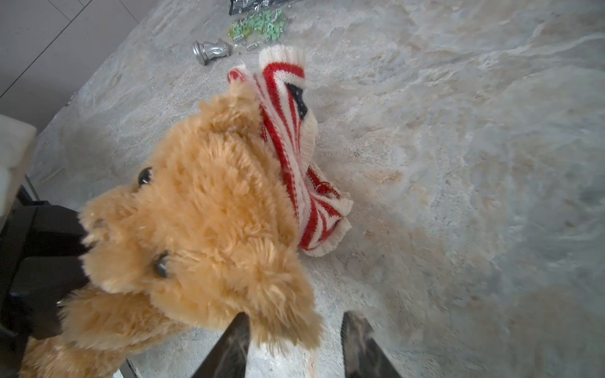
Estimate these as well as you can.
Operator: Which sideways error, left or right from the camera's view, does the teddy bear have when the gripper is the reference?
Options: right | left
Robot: left
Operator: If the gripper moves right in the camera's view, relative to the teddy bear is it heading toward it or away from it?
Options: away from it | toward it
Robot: away from it
